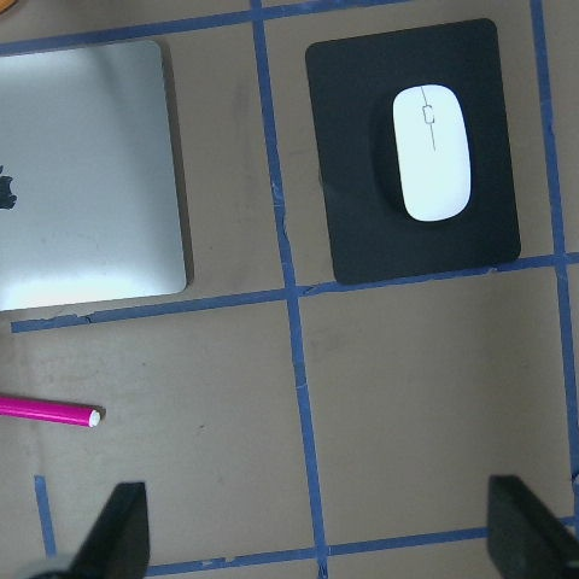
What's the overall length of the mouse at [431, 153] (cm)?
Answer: It's about 11.2 centimeters long.
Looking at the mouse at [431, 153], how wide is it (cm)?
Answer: That'd be about 5.9 centimeters.
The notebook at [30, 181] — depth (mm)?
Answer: About 485 millimeters from the camera.
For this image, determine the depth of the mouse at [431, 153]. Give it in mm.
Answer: About 463 millimeters.
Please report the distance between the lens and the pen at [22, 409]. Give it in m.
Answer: The depth is 0.497 meters.
